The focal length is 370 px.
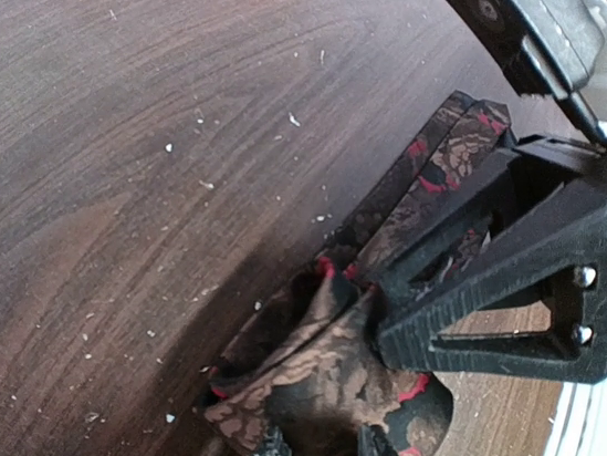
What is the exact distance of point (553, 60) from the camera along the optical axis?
0.246 ft

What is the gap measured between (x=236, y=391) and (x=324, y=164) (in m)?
0.12

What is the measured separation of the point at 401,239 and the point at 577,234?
0.10 m

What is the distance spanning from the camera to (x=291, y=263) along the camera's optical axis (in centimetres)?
15.5

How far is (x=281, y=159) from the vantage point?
175mm

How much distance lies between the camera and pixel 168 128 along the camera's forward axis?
0.516 ft

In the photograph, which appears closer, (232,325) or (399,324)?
(399,324)

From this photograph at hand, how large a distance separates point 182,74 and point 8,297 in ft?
0.43

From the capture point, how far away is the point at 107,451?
0.324ft

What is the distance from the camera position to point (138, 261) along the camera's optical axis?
130 millimetres

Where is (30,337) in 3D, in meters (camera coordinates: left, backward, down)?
(0.097, -0.103, 0.036)

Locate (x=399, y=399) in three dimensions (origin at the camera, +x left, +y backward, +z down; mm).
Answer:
(-29, -103, 52)

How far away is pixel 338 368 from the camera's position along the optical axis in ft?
0.33

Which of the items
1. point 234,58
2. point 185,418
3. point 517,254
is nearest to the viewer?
point 517,254

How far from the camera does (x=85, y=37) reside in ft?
0.52

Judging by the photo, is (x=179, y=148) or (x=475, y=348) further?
(x=179, y=148)

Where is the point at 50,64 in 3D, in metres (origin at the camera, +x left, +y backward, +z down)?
(0.126, -0.144, -0.082)

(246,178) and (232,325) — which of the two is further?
(246,178)

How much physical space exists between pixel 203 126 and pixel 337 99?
84 mm

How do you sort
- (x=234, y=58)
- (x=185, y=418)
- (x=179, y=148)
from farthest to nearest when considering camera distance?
(x=234, y=58), (x=179, y=148), (x=185, y=418)

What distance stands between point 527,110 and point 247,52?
0.30m

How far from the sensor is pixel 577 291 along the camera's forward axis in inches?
3.26

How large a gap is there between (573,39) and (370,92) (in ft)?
0.53
